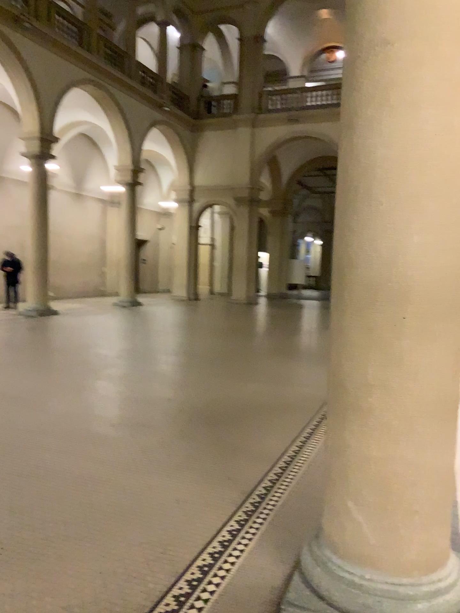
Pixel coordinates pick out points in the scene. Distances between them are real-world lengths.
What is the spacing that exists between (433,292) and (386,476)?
0.74 m

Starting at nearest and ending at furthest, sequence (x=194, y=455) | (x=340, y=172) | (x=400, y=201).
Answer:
(x=400, y=201) → (x=340, y=172) → (x=194, y=455)

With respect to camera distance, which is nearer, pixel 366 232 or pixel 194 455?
pixel 366 232

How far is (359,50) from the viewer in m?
1.98

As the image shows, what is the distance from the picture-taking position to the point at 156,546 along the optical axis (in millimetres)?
2623

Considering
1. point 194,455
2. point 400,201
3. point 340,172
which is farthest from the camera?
point 194,455

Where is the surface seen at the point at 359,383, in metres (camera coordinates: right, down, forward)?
(0.51, 0.33, 2.02)

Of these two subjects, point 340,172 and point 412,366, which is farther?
point 340,172

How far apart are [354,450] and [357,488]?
0.15m

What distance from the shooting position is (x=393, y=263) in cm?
194

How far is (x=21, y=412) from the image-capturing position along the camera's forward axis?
4719 millimetres

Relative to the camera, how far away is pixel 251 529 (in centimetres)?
282

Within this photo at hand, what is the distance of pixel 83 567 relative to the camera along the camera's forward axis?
2424mm

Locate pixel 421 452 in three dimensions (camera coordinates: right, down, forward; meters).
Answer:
(0.74, 0.59, 1.97)

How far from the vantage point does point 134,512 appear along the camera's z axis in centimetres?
297

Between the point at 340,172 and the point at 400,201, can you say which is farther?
the point at 340,172

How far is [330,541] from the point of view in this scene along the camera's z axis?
7.06 ft

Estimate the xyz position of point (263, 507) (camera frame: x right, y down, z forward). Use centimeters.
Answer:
(21, 125, 307)

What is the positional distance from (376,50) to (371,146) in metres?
0.36

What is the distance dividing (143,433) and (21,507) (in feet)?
4.66

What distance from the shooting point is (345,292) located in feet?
6.68

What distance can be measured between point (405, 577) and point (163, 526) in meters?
1.34

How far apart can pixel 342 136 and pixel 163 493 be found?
7.80ft
